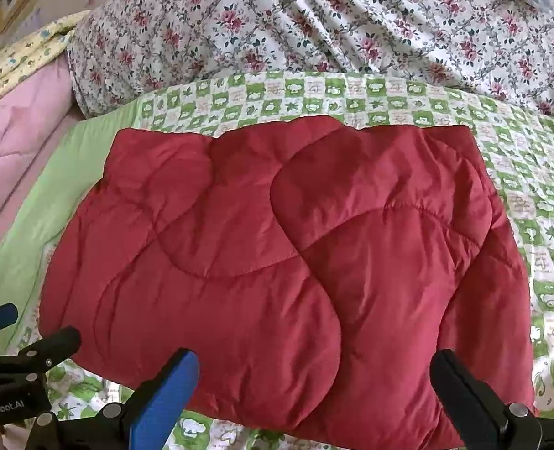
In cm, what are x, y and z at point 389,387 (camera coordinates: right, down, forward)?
(6.1, 8.9, 12.7)

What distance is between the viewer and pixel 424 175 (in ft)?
0.69

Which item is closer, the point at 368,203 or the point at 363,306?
the point at 363,306

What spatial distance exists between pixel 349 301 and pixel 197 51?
59.9 cm

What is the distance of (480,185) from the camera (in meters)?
0.20

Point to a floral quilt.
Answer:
[352,25]

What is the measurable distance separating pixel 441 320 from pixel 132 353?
8.66 inches

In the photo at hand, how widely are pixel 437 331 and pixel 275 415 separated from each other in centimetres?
11.4

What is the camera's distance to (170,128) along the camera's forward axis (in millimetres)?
578

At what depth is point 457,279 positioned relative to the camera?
0.539ft

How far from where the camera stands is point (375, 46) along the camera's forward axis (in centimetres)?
45.9

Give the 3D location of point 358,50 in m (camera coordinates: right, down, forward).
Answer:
(0.147, -0.357, 0.469)

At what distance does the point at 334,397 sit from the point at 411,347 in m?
0.05

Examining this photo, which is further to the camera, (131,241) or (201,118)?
(201,118)

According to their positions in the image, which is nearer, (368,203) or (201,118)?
(368,203)

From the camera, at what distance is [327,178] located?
0.22 metres

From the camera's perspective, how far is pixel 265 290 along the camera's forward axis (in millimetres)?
174

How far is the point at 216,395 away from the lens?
0.15 m
